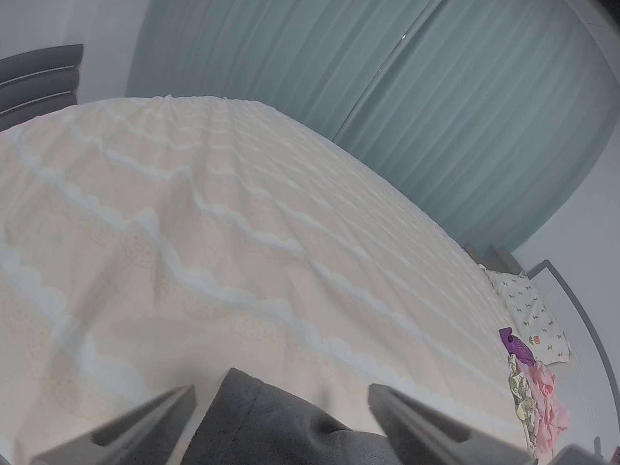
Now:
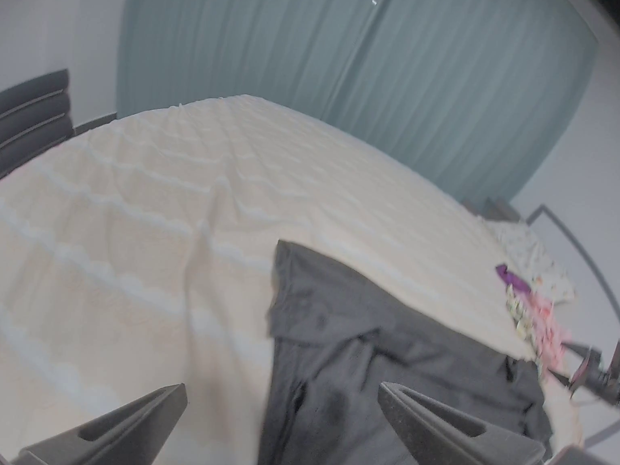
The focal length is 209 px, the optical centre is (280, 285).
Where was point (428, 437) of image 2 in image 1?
on the gripper
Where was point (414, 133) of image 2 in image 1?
[426, 171]
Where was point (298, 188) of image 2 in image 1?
[287, 233]
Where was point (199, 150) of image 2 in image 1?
[158, 159]
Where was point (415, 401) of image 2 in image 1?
on the gripper
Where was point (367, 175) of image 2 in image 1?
[379, 215]
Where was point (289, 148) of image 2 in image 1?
[288, 170]
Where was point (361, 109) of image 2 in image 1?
[375, 138]
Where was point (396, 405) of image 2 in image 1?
on the gripper
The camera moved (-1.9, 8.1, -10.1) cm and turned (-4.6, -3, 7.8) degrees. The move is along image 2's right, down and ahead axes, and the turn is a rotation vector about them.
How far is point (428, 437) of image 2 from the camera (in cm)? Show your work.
In image 1: it moves with the camera, so can't triangulate
Depth by eye ≈ 4.9 cm
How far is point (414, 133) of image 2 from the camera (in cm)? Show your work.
In image 1: (426, 171)
Lens distortion: too large to triangulate
Depth by eye ≈ 104.6 cm
